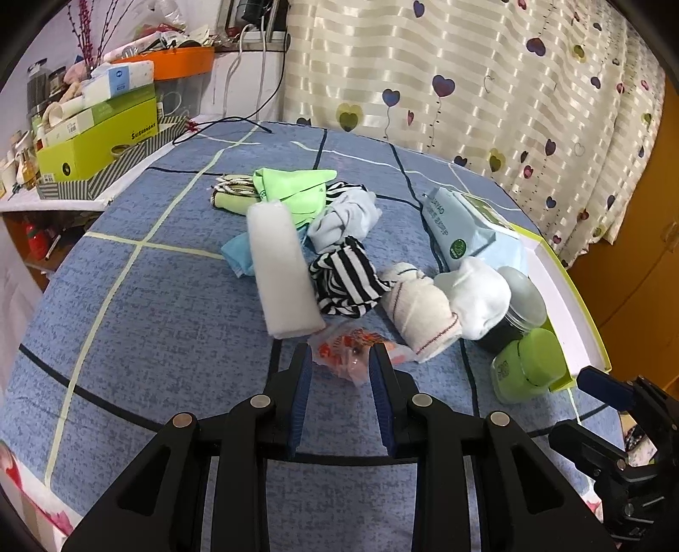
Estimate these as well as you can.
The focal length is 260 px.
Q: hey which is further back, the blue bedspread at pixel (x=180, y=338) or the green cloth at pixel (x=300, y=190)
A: The green cloth
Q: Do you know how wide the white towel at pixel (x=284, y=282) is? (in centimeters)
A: 3.7 cm
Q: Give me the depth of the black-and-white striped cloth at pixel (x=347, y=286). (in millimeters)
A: 167 mm
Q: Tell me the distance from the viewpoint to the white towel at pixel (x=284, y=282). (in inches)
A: 6.9 in
